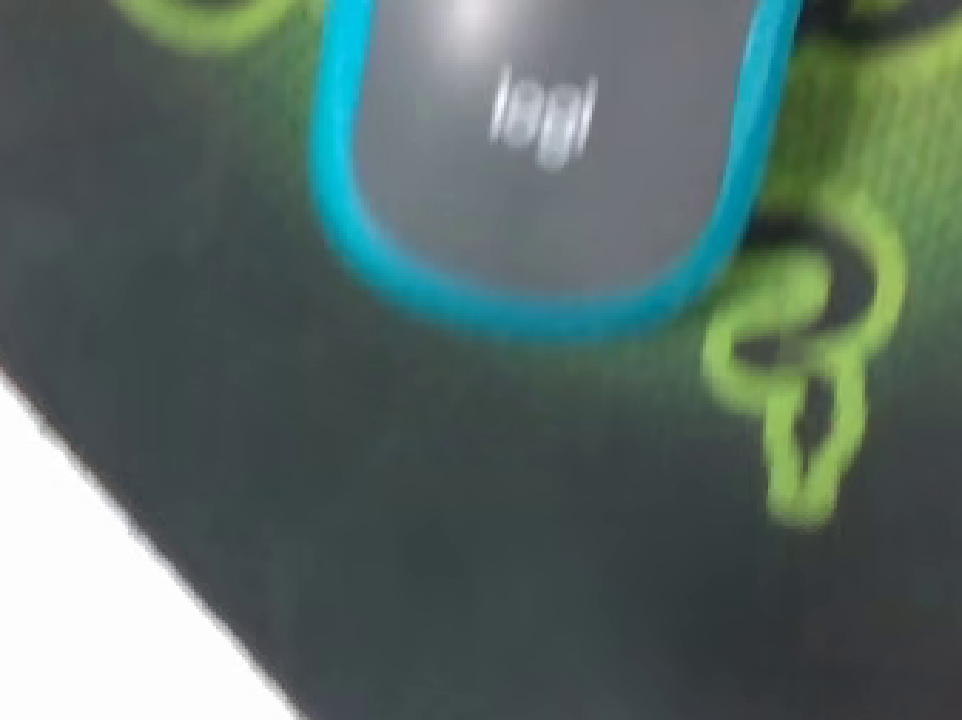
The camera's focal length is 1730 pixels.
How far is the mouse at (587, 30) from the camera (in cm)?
19.8
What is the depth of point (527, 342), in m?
0.24
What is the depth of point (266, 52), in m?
0.23
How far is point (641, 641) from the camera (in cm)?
25.0
